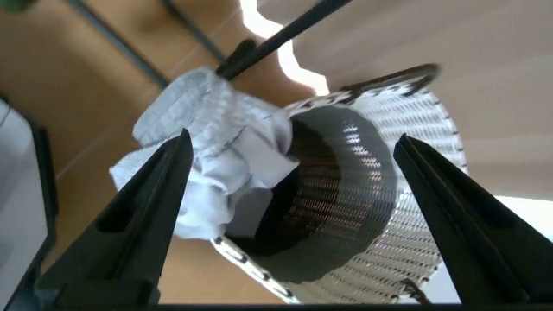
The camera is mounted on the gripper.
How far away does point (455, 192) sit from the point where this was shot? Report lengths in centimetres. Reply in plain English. Measured from the camera, point (455, 192) is 11.9 centimetres away.
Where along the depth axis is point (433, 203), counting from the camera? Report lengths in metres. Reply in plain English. The camera sees point (433, 203) at a depth of 0.130 metres.
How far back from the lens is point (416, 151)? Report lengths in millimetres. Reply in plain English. From where the picture was taken, point (416, 151) is about 150 millimetres away.
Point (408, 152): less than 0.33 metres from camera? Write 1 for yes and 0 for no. 1
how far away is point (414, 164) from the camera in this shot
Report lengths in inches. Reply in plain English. Point (414, 164) is at a depth of 5.8 inches.
